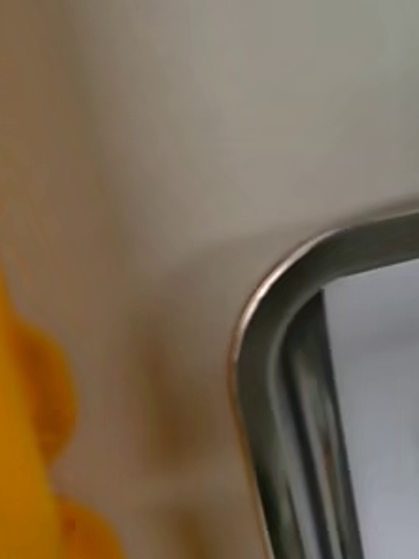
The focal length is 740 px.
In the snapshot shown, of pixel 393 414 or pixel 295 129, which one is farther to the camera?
pixel 393 414

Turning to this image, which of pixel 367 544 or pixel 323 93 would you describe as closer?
pixel 323 93

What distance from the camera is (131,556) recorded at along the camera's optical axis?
237mm

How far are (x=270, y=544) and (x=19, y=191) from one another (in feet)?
0.382

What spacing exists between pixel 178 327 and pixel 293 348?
35 millimetres

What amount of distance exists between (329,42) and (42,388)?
0.401 ft

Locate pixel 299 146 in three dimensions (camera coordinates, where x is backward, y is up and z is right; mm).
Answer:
(-199, 36, 24)

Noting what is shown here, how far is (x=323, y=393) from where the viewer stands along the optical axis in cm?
21.4

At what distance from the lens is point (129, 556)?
0.778 feet

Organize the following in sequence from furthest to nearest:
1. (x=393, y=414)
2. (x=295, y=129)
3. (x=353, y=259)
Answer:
(x=393, y=414), (x=295, y=129), (x=353, y=259)

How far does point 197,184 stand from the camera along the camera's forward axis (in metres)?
0.202

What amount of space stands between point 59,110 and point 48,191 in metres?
0.022

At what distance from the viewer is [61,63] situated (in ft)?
0.628

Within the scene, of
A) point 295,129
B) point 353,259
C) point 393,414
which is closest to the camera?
point 353,259

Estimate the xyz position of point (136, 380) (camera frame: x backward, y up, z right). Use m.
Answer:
(-0.219, -0.030, -0.021)

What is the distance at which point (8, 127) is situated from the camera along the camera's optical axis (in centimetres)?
19.6

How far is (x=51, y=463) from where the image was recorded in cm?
22.6

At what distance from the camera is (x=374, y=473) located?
0.739 ft

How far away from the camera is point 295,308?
18.0 centimetres

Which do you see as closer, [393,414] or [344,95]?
[344,95]

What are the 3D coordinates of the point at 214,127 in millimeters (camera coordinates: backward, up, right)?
(-197, 40, 1)

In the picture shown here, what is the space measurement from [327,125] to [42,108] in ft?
0.248
